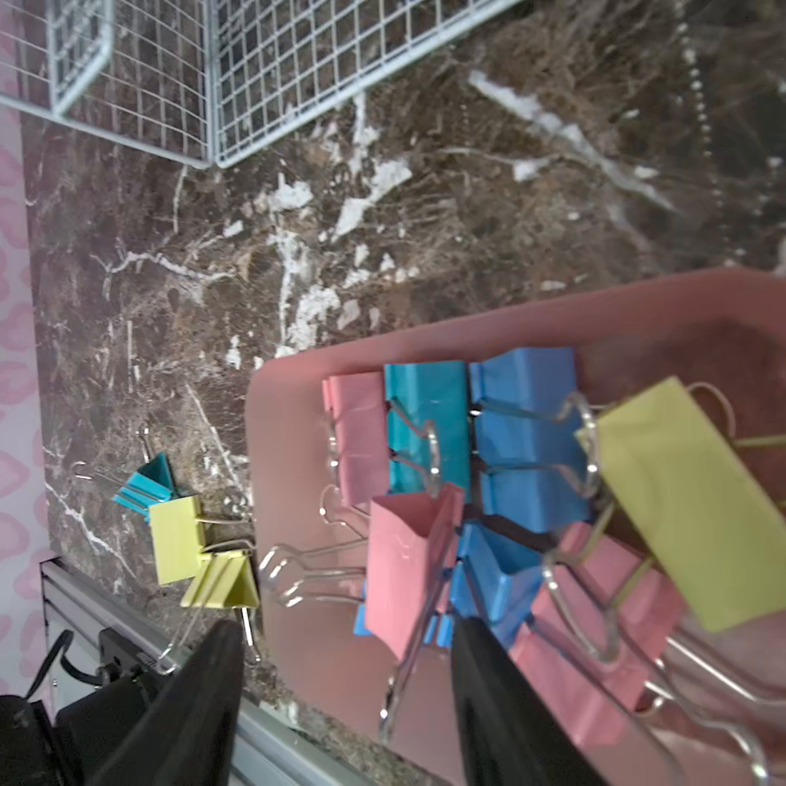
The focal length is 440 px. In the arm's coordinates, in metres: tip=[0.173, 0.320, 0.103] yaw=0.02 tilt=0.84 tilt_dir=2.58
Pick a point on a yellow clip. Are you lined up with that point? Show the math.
Yellow clip: pixel (741, 566)
Spot straight below the gripper: (461, 569)
Offset right in the picture: about 0.062 m
Offset up in the picture: about 0.017 m
Picture right, in the arm's axes = (cos(yaw), sin(yaw)) = (cos(0.02), sin(0.02)) = (1.000, 0.020)
Picture up, in the arm's axes = (-sin(yaw), cos(yaw)) = (-0.020, 1.000)
Move = offset right * picture right + offset up * picture up = 0.062 * (1.000, 0.020) + 0.017 * (-0.020, 1.000) = (0.062, 0.018) m
Target = tip + move = (0.173, 0.320) + (0.062, 0.018) = (0.235, 0.338) m
Length of the move = sqrt(0.062^2 + 0.018^2) = 0.065 m
Lined up (within 0.02 m)? 0.065 >= 0.02, so no
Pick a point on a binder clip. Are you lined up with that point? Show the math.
Binder clip: pixel (526, 399)
Spot straight below the gripper: (461, 569)
Offset right in the picture: about 0.013 m
Offset up in the picture: about 0.048 m
Picture right, in the arm's axes = (cos(yaw), sin(yaw)) = (cos(0.02), sin(0.02)) = (1.000, 0.020)
Picture up, in the arm's axes = (-sin(yaw), cos(yaw)) = (-0.020, 1.000)
Move = offset right * picture right + offset up * picture up = 0.013 * (1.000, 0.020) + 0.048 * (-0.020, 1.000) = (0.012, 0.048) m
Target = tip + move = (0.173, 0.320) + (0.012, 0.048) = (0.185, 0.368) m
Length of the move = sqrt(0.012^2 + 0.048^2) = 0.049 m
Lined up (within 0.02 m)? 0.049 >= 0.02, so no
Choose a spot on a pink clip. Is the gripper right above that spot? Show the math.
Pink clip: pixel (352, 391)
Spot straight below the gripper: (461, 569)
Offset right in the picture: about -0.059 m
Offset up in the picture: about 0.048 m
Picture right, in the arm's axes = (cos(yaw), sin(yaw)) = (cos(0.02), sin(0.02)) = (1.000, 0.020)
Picture up, in the arm's axes = (-sin(yaw), cos(yaw)) = (-0.020, 1.000)
Move = offset right * picture right + offset up * picture up = -0.059 * (1.000, 0.020) + 0.048 * (-0.020, 1.000) = (-0.060, 0.047) m
Target = tip + move = (0.173, 0.320) + (-0.060, 0.047) = (0.113, 0.367) m
Length of the move = sqrt((-0.060)^2 + 0.047^2) = 0.076 m
Lined up (within 0.02 m)? 0.076 >= 0.02, so no
